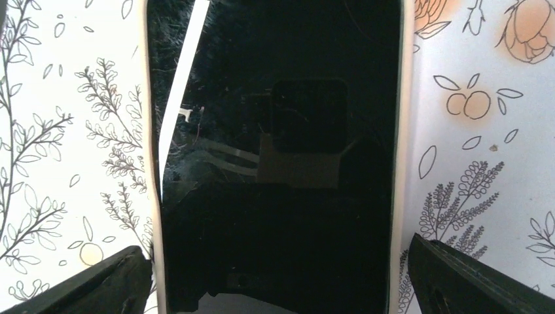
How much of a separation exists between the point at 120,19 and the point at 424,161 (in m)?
0.108

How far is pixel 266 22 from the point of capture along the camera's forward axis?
0.085 m

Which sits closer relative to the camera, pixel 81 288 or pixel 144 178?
pixel 81 288

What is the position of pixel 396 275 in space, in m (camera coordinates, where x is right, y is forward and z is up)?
(0.041, 0.096, -0.040)

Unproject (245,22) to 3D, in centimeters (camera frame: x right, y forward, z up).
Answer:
(-1.0, 8.6, 4.2)

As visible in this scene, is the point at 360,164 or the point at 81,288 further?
the point at 360,164

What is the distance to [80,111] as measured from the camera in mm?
94

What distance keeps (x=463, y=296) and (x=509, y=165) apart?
1.81 inches

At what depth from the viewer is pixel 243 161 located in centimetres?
9.1

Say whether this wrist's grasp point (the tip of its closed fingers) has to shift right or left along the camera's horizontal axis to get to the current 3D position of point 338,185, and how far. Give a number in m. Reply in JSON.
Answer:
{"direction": "right", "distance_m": 0.018}

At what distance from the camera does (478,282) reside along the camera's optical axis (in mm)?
67

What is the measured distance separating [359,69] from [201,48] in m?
0.050

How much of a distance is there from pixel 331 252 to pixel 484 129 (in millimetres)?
63

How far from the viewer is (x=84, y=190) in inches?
3.86

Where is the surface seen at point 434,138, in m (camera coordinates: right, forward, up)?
(0.050, 0.090, 0.007)

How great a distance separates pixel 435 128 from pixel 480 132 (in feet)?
0.046

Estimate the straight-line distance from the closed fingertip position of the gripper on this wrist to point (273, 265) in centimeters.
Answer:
0.5

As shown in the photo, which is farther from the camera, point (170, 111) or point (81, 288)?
point (170, 111)

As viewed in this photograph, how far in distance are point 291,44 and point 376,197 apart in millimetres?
56

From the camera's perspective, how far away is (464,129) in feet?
0.292

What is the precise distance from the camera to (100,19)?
8.9 centimetres

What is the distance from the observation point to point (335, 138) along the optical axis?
90mm

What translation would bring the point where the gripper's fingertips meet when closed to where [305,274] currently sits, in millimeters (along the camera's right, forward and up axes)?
(7, 1, -6)

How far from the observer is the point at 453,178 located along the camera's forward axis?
0.300 ft
